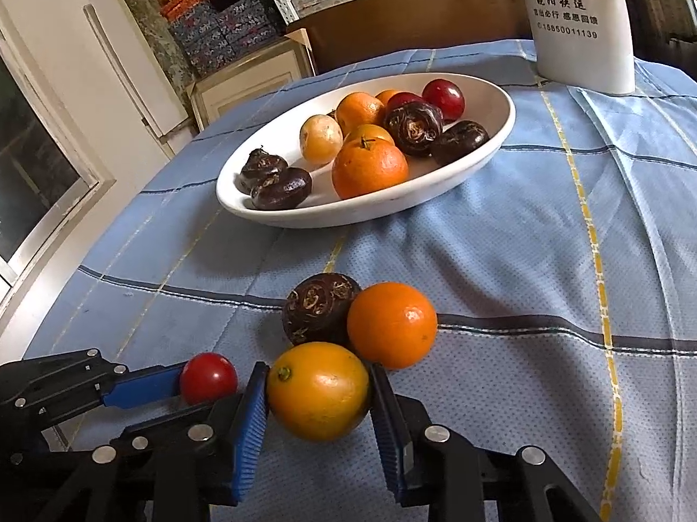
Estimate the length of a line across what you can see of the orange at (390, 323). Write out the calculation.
True size: about 3.6 cm
Edge pixels: (350, 308), (434, 340)
Apparent size = sqrt((434 - 350)^2 + (340 - 308)^2) = 90 px
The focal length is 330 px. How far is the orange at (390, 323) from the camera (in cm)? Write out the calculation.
Distance from the camera = focal length * true size / apparent size = 330 * 3.6 / 90 = 13.2 cm
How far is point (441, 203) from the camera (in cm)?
19.5
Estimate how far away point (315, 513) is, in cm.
10.9
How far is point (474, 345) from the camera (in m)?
0.130
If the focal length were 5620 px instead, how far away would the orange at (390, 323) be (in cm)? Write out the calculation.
Distance from the camera = focal length * true size / apparent size = 5620 * 3.6 / 90 = 224.8 cm
